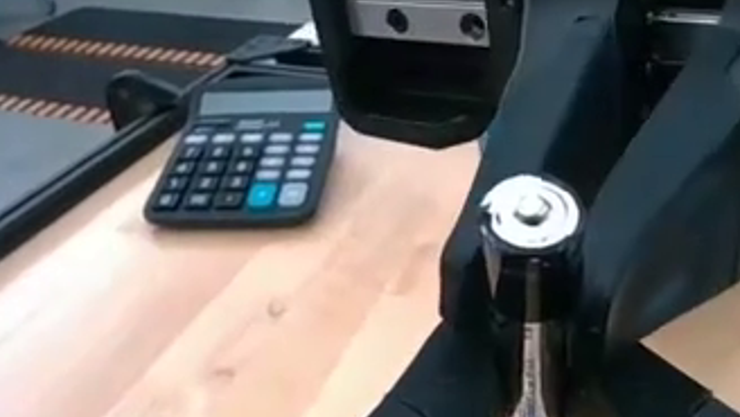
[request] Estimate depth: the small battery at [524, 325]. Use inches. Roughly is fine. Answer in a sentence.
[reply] It's about 3 inches away.
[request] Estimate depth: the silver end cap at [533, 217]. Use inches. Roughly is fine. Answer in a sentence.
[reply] It's about 3 inches away.
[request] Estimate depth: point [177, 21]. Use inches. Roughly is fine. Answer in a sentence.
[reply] It's about 143 inches away.
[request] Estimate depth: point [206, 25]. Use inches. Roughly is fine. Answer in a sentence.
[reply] It's about 139 inches away.
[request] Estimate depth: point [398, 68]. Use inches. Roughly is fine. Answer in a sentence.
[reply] It's about 7 inches away.
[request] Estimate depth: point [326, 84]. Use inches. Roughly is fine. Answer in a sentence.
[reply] It's about 25 inches away.
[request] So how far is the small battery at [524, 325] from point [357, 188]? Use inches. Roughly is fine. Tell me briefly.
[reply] ~19 inches
